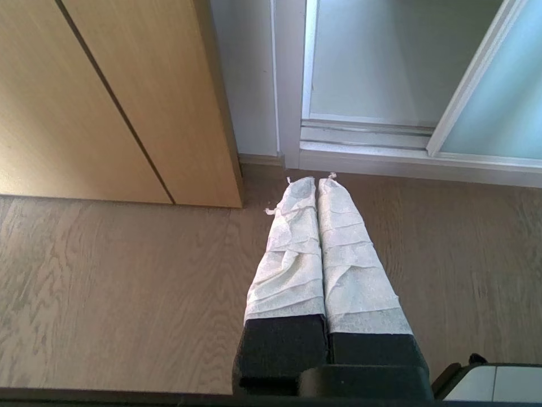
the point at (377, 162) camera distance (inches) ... 33.9
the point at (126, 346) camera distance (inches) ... 28.4
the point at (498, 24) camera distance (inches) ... 21.7
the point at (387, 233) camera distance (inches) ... 32.3
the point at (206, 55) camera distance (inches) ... 18.3
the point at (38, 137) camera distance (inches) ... 25.7
